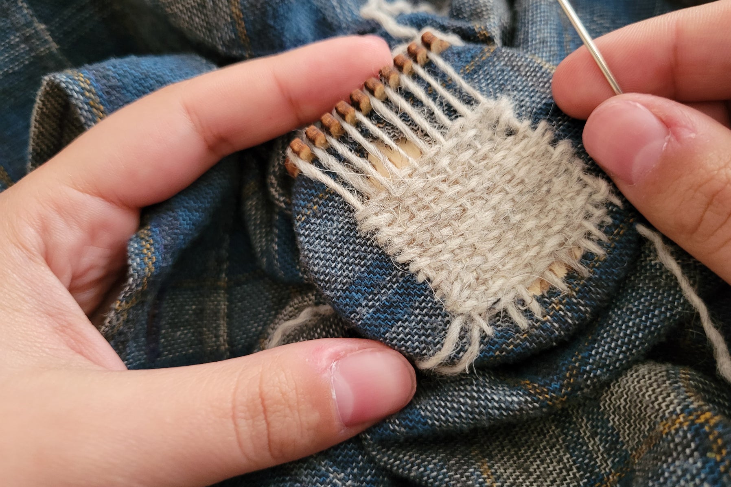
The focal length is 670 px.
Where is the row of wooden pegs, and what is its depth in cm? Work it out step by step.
Location: (363, 99)
Edge pixels: (285, 164), (439, 38)
Apparent span = √((439 − 285)² + (164 − 38)²) = 199 px
True span ≈ 3.8 cm
Depth = focal length × true span ÷ apparent span = 670 × 3.8 ÷ 199 = 12.8 cm
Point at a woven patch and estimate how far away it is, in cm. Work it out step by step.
Location: (458, 194)
Edge pixels: (351, 99), (565, 287)
Apparent span = √((565 − 351)² + (287 − 99)²) = 285 px
True span ≈ 5.1 cm
Depth = focal length × true span ÷ apparent span = 670 × 5.1 ÷ 285 = 12.0 cm
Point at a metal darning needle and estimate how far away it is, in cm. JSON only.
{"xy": [582, 30], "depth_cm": 12.4}
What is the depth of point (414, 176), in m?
0.12
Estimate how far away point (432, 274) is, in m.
0.12
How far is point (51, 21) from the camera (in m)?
0.15
